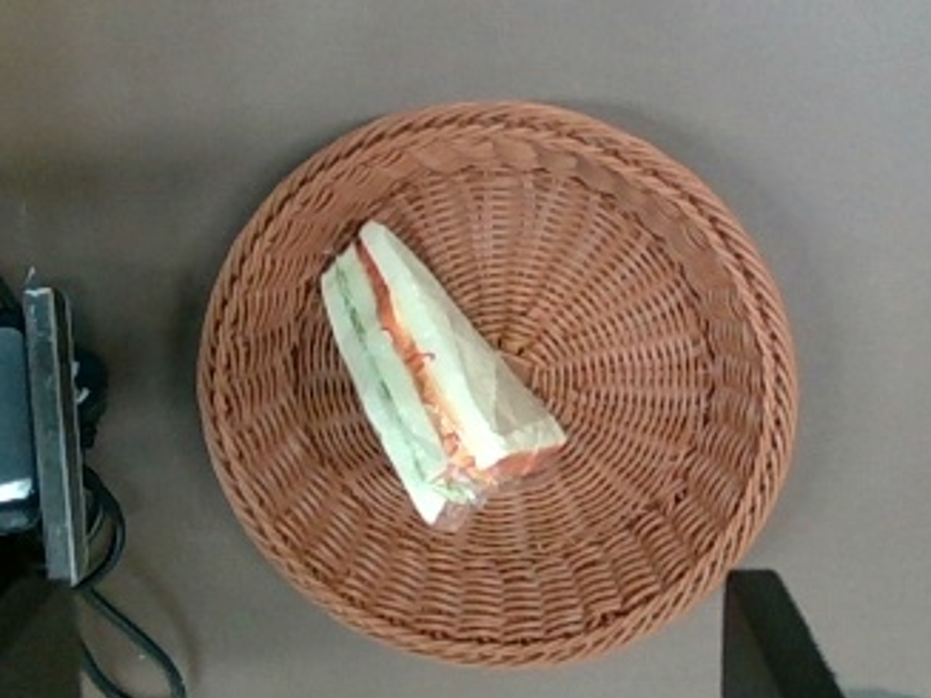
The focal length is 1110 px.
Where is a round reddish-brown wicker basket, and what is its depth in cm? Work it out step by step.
Position in the image: (590, 260)
Endpoints: (200, 384), (795, 384)
Size in the image = 795 - 200 = 595 px
Physical size ≈ 29.0 cm
Distance = focal length · physical size / size in the image = 1110 · 29.0 / 595 = 54.1 cm
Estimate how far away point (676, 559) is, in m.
0.566
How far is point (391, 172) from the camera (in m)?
0.540
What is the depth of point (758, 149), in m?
0.563
